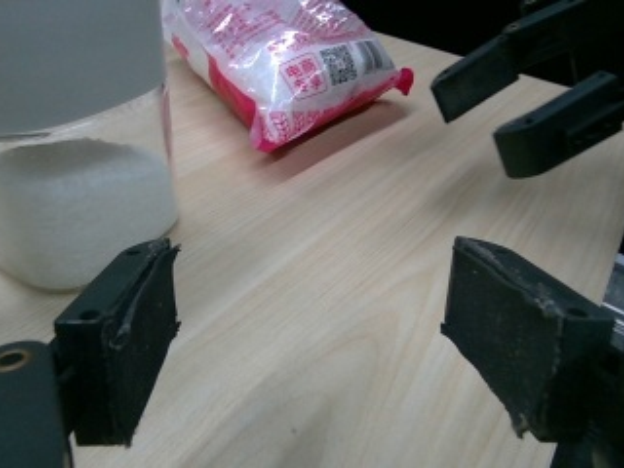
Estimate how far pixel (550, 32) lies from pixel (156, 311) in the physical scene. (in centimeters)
21.9
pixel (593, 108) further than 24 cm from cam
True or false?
False.
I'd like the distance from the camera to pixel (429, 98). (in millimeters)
334
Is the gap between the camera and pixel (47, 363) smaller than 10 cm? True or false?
True.
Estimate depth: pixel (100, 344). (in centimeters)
6.2
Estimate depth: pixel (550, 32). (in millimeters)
207
